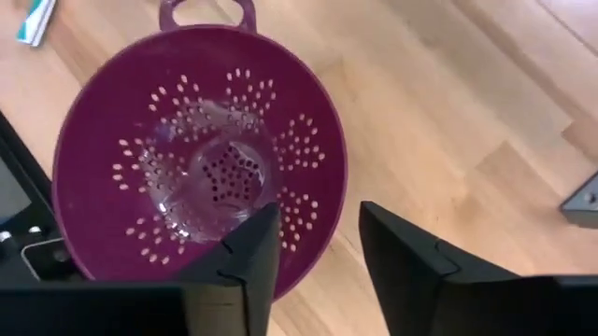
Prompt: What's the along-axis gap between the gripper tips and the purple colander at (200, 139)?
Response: 0.112 meters.

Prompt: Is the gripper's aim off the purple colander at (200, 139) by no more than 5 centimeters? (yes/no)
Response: No.

